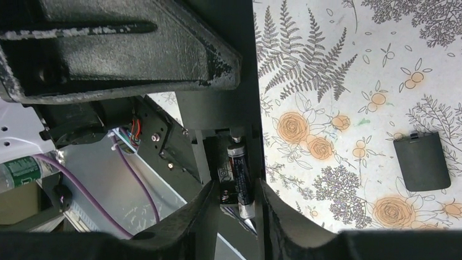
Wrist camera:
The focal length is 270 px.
The distance from the small black cover at [418, 150] to the battery at [236, 150] is 21.7cm.
Of the small black cover and the battery at [236, 150], the camera is farther from the small black cover.
Judging from the image, the small black cover is about 5.7cm long.
